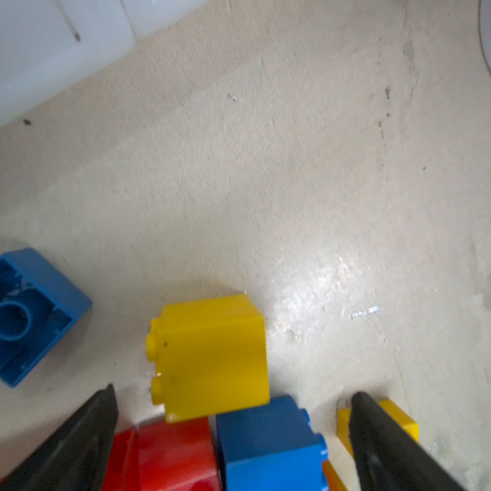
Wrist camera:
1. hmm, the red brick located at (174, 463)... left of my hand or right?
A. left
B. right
A
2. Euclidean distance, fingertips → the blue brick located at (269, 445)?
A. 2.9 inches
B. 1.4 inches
B
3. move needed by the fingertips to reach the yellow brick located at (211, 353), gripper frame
0.3 inches to the left / 0.3 inches up / 0.6 inches forward
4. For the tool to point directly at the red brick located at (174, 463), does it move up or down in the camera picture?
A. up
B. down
B
